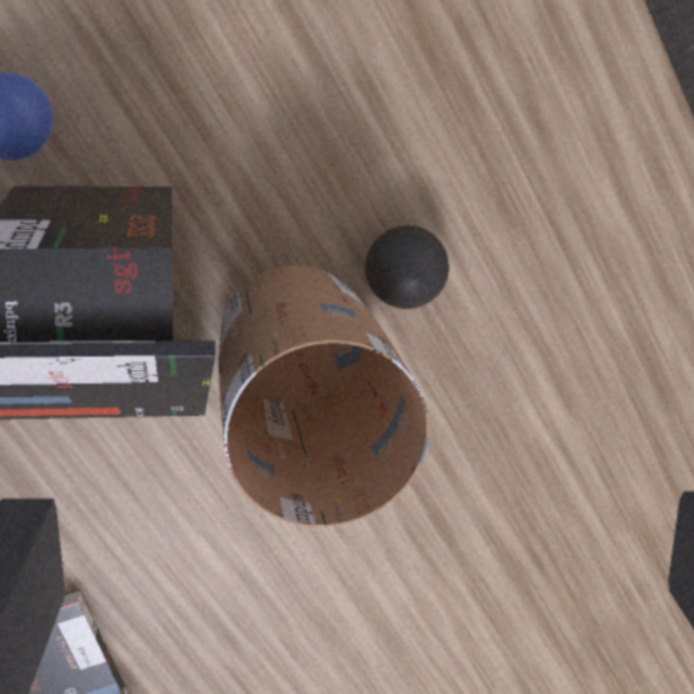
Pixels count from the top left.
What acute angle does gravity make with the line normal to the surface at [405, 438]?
90°.
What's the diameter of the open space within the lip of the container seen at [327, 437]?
0.085 m.
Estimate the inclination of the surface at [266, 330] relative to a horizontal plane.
90°.
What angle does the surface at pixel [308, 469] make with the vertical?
1°.
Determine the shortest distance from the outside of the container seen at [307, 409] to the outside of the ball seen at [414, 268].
0.007 m.
